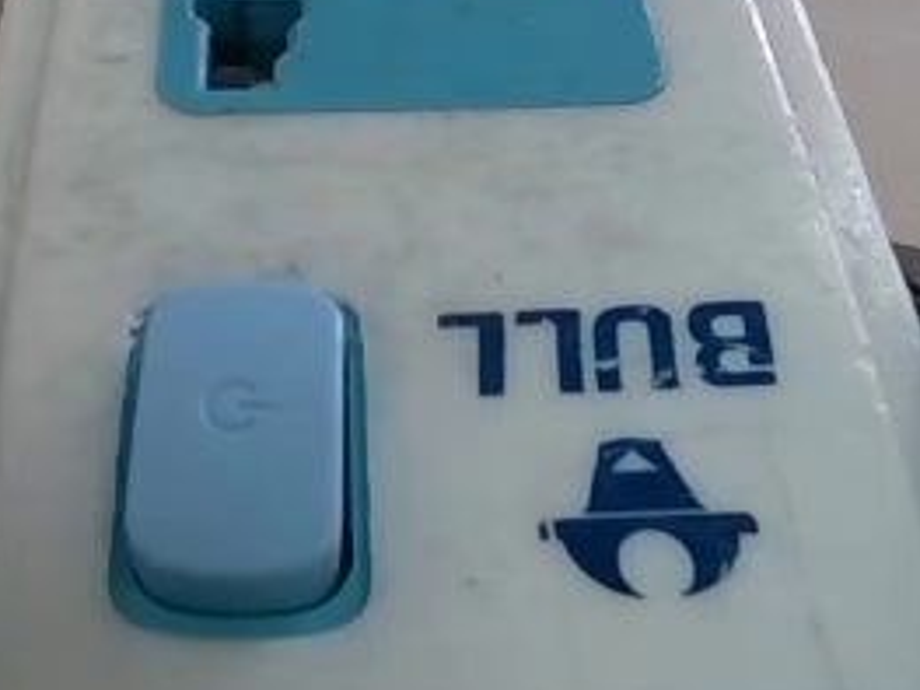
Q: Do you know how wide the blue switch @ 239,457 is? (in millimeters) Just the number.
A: 12
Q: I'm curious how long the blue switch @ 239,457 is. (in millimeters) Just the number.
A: 18
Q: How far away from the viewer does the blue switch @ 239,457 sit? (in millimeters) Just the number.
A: 68
